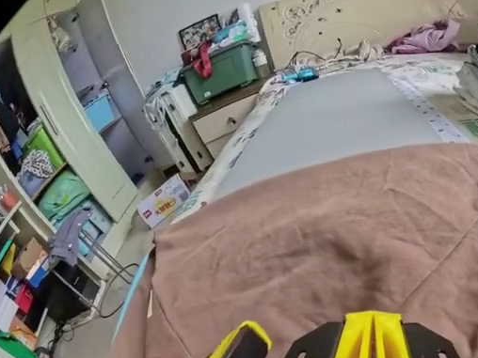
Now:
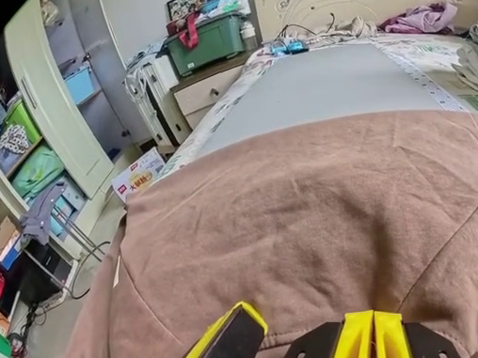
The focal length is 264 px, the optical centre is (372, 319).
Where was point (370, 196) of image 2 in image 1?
[359, 241]
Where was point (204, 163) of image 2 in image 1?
[223, 204]
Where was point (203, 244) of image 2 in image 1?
[223, 283]
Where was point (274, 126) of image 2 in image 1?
[285, 164]
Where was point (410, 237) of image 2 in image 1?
[392, 275]
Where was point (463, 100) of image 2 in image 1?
[462, 126]
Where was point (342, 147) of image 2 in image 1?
[341, 192]
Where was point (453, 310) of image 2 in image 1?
hidden
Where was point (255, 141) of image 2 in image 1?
[266, 184]
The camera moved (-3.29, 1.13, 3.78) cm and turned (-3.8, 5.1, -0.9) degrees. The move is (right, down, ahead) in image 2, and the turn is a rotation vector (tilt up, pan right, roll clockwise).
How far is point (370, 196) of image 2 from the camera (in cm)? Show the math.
In image 1: (359, 241)
Lens distortion: too large to triangulate
Depth ~ 21.8 cm
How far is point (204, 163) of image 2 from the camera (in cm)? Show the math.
In image 1: (223, 204)
Lens distortion: too large to triangulate
Depth ~ 32.3 cm
